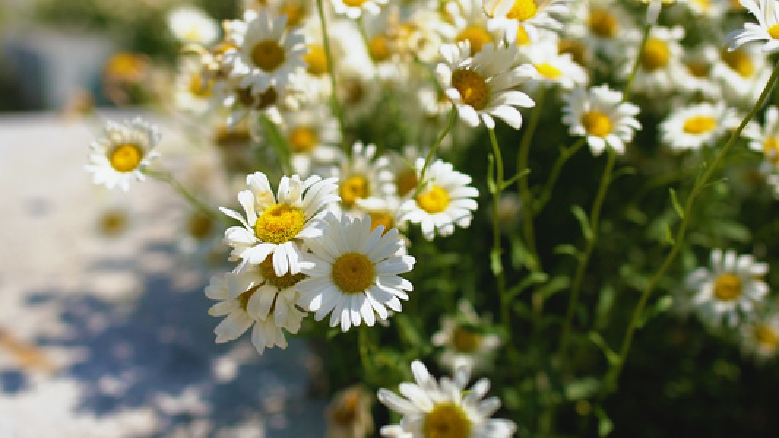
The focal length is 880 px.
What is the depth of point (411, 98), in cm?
48.5
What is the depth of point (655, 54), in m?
0.456
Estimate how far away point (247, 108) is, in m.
0.388
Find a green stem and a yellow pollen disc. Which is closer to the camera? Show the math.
Green stem: pixel (496, 238), depth ≈ 36.5 cm
Yellow pollen disc: pixel (279, 224), depth ≈ 31.2 cm
Depths: 31.2 < 36.5
Closer to the camera: yellow pollen disc
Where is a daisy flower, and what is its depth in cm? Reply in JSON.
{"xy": [278, 219], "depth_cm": 31.3}
